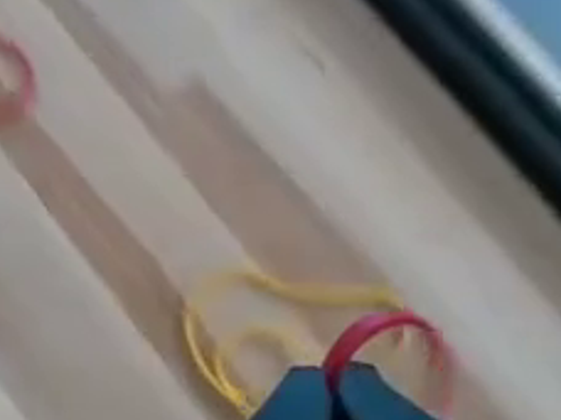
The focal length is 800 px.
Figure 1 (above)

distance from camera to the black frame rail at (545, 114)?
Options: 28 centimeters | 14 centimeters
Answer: 28 centimeters
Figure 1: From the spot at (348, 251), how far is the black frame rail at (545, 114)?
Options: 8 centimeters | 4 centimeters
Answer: 8 centimeters
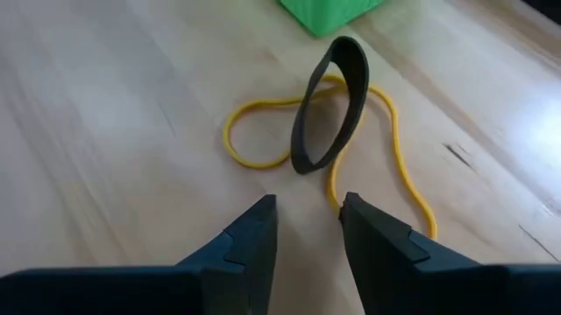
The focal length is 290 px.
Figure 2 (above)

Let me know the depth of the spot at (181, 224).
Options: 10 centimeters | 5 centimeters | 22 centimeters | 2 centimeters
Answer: 10 centimeters
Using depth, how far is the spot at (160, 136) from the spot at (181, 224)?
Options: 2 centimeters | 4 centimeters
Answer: 4 centimeters
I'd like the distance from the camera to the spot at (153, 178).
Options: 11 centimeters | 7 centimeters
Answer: 11 centimeters
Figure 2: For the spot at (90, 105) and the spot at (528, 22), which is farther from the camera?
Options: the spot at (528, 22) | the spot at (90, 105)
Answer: the spot at (528, 22)
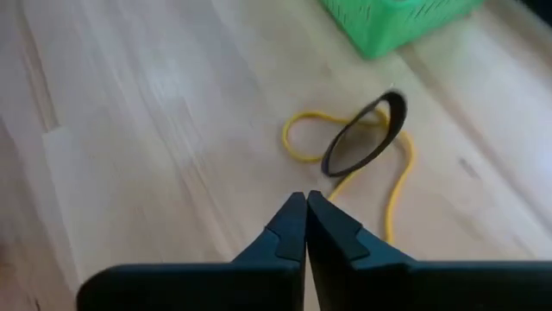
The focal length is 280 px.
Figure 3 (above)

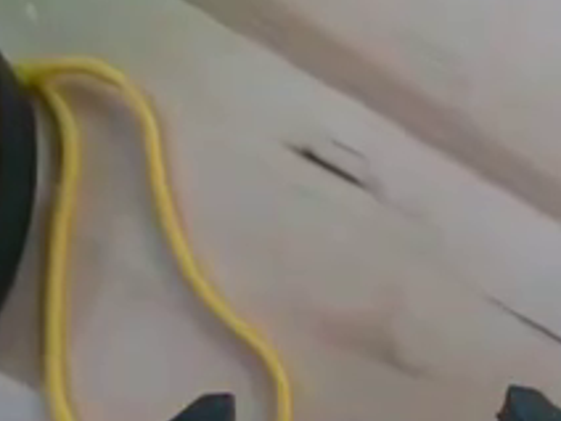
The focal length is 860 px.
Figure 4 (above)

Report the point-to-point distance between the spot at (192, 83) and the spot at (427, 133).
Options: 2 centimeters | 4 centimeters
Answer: 4 centimeters
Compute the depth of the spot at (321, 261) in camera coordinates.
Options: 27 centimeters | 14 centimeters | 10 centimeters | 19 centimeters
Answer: 14 centimeters
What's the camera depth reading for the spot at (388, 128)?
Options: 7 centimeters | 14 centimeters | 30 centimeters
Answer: 14 centimeters
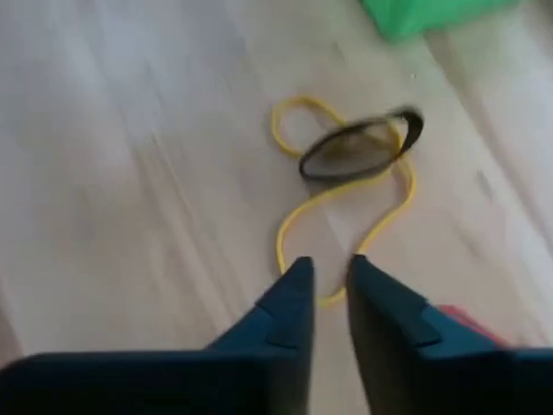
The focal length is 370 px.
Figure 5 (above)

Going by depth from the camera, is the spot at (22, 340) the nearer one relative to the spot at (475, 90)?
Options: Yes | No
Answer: Yes
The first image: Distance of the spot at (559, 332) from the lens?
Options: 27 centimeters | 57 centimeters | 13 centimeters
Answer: 27 centimeters
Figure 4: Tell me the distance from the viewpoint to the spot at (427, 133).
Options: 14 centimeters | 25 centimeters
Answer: 14 centimeters
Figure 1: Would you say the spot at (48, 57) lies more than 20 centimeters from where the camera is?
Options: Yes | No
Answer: Yes
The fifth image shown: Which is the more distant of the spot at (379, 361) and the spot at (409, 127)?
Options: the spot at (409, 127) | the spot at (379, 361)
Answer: the spot at (409, 127)
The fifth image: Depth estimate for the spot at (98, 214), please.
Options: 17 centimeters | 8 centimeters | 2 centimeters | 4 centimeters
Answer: 17 centimeters
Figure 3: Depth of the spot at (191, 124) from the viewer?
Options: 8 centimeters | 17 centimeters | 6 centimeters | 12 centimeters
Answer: 17 centimeters
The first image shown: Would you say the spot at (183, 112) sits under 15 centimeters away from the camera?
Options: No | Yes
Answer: No
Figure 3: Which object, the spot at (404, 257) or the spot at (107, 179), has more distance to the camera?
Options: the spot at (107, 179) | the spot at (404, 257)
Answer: the spot at (107, 179)
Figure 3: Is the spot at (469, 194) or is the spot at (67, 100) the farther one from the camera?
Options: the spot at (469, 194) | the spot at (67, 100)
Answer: the spot at (67, 100)
